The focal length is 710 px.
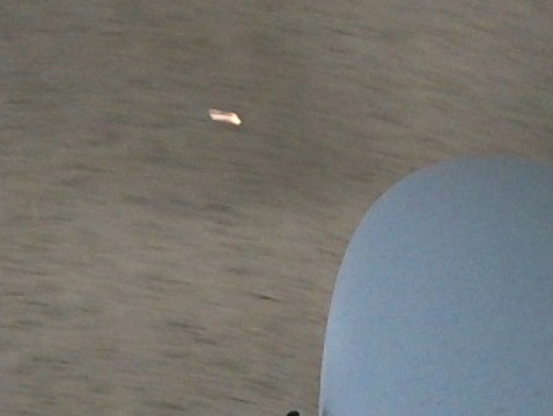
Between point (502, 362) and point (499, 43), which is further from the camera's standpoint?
point (499, 43)

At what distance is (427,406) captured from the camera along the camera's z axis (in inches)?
2.87

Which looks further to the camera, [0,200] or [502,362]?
[0,200]

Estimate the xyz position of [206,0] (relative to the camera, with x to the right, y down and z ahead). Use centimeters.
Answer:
(-2.4, -7.0, 24.9)

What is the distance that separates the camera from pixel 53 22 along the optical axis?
0.250 m

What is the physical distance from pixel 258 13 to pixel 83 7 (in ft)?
0.199

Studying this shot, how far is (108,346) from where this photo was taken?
0.237 m

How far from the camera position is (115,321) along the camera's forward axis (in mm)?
238

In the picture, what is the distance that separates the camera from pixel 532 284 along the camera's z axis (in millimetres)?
82

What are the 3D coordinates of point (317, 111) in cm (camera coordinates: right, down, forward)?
(1.4, -3.2, 24.3)

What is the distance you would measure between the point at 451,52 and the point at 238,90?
2.84 inches

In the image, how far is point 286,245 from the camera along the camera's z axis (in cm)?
23.9

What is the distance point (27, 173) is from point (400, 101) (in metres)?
0.130

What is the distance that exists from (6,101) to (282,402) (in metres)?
0.142

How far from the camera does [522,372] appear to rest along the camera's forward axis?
0.069 meters

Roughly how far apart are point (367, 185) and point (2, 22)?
13.9 cm

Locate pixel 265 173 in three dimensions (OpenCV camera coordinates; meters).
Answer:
(-0.004, -0.011, 0.242)

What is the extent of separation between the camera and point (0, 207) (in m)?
0.243

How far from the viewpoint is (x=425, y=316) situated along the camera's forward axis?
87 mm

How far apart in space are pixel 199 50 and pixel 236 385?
0.115 meters
